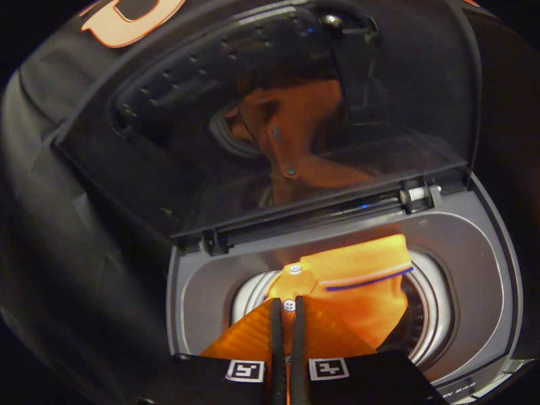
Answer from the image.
* **deeper object, the surface at (132, 272) vs the surface at (232, 356):** The surface at (132, 272)
* **the surface at (319, 357) camera distance:** 0.069 m
* **the surface at (320, 347) depth value:** 0.077 m
